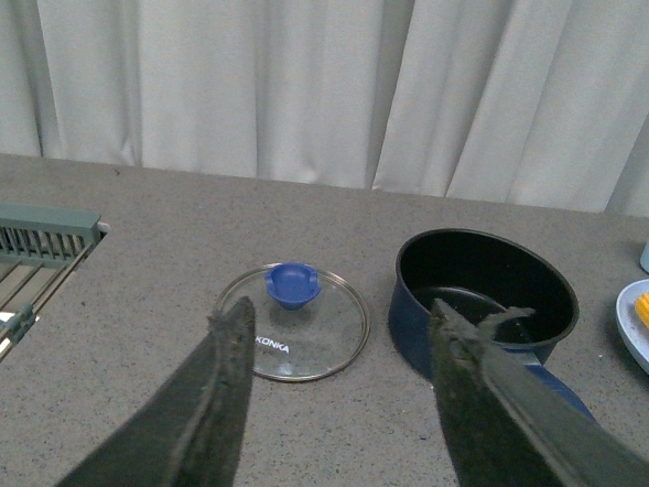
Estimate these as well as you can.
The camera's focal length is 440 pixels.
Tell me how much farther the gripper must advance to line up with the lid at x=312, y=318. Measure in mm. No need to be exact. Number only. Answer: 291
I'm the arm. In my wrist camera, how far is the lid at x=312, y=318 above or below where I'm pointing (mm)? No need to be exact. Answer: 256 down
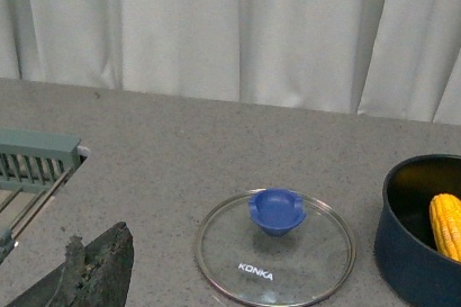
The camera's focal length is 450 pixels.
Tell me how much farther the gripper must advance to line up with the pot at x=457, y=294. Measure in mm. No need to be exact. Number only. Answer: 193
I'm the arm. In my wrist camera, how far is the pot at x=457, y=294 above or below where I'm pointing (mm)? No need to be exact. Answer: 224 down
